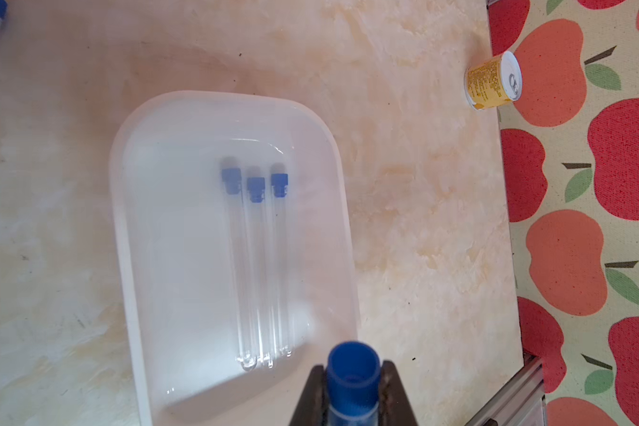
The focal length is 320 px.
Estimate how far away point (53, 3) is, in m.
0.214
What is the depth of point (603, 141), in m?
0.562
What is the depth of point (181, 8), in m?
0.265
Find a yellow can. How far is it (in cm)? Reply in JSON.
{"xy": [491, 79], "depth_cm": 51.1}
